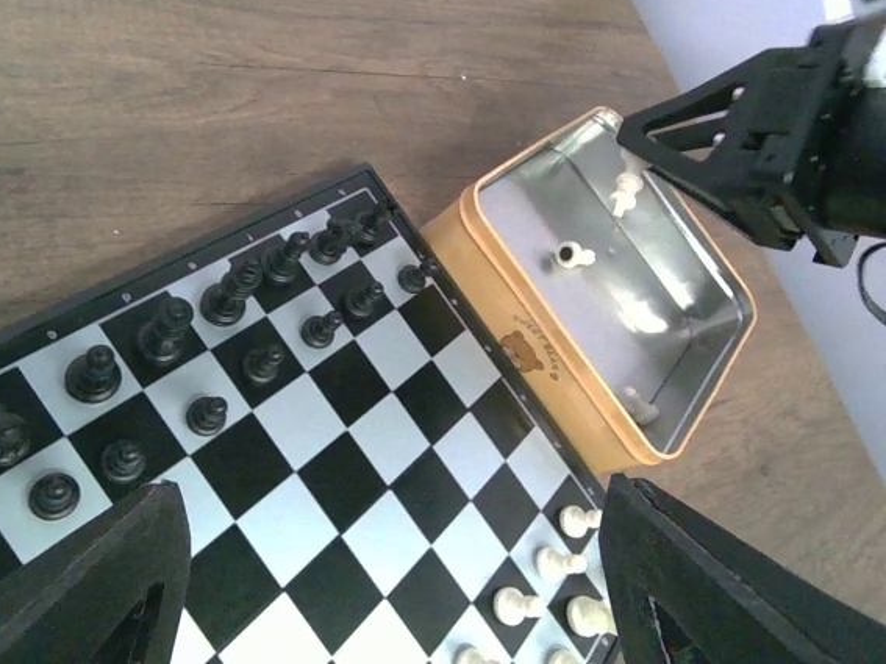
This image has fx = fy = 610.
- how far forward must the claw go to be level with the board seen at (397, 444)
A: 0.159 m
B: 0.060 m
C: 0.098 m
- A
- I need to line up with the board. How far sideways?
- 0.002 m to the right
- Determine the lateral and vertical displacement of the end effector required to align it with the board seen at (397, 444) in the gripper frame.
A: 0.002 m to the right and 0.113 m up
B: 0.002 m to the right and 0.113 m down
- B
